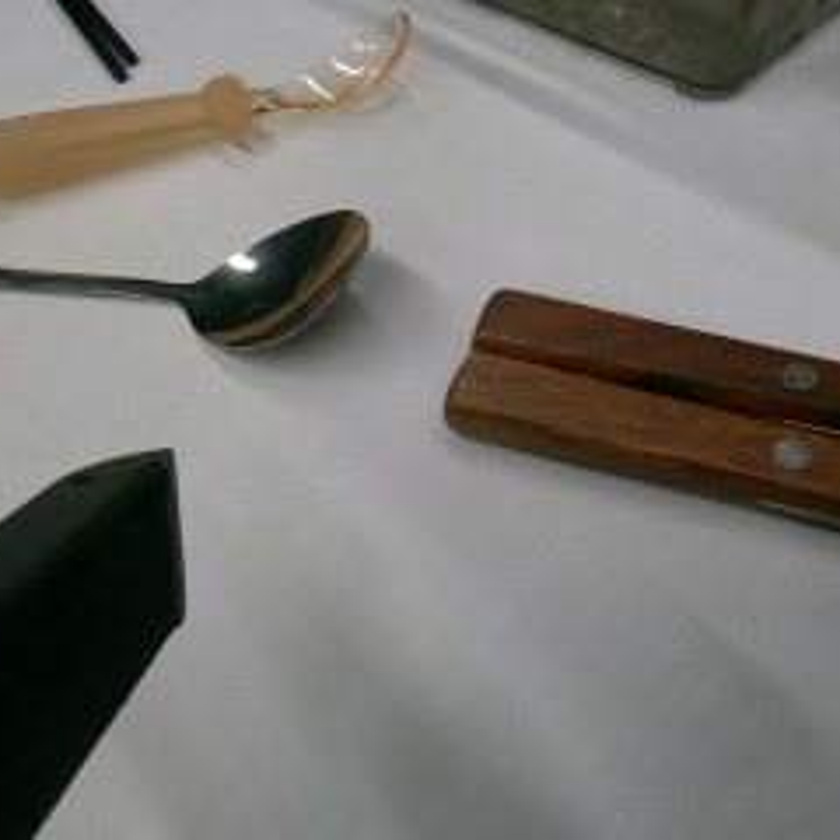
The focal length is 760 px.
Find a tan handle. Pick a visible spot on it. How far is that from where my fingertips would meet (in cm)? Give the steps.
Where the fingertips would meet: at (521, 464), depth ≈ 11.2 cm
Tan handle: at (22, 155), depth ≈ 19.8 cm
Forward = object depth - fingertip depth = 19.8 - 11.2 = 8.6 cm
Right of the fingertips ≈ -12.4 cm
Down from the fingertips ≈ -7.6 cm
Straight-line distance = √(forward² + right² + down²) = √(8.6² + (-12.4)² + (-7.6)²) = 16.9 cm
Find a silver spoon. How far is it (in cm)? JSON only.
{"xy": [253, 302], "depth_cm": 15.8}
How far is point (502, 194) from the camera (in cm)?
18.6
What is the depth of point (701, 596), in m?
0.123
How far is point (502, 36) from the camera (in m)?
0.229
